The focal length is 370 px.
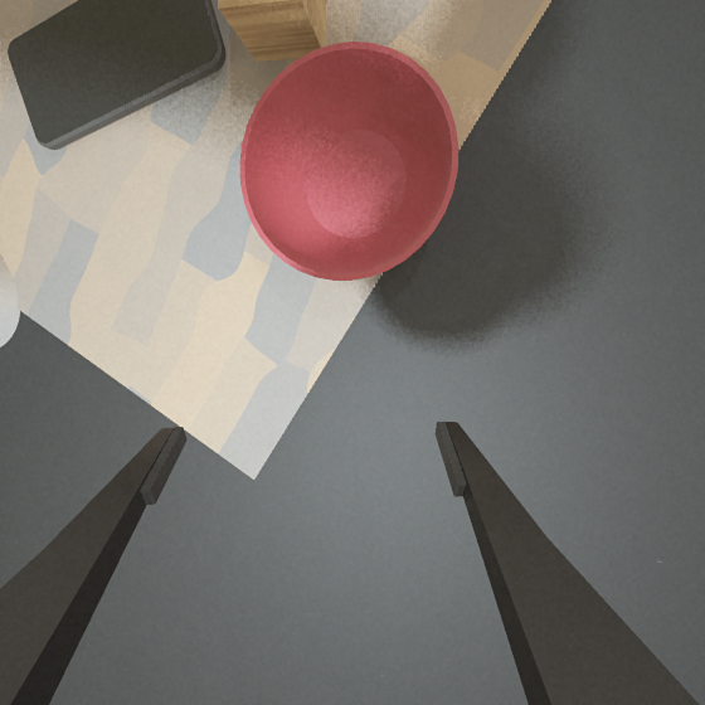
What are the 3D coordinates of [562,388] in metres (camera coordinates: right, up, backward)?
(0.124, -0.021, -0.219)

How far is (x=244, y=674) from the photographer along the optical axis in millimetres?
298

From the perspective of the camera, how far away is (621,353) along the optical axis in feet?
0.689

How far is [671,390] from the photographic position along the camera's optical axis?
0.208 meters

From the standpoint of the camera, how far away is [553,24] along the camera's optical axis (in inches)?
7.65

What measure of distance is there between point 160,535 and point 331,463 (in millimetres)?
159

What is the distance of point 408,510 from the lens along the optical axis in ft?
0.819

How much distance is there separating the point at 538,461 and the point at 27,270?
0.387 meters

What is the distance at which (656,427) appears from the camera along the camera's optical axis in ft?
0.695

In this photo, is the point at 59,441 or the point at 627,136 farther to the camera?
the point at 59,441

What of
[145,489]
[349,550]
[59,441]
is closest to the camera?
[145,489]

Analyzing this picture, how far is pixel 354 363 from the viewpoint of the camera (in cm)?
24.2

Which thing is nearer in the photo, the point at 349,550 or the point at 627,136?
the point at 627,136

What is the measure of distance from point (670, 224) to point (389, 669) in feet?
1.109

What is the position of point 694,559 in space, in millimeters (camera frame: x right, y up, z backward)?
(201, -122, -218)

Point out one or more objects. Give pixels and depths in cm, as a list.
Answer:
- phone [111, 62]: 23.6 cm
- bowl [349, 161]: 21.9 cm

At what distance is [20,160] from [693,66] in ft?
1.374

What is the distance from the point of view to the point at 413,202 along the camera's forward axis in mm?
211
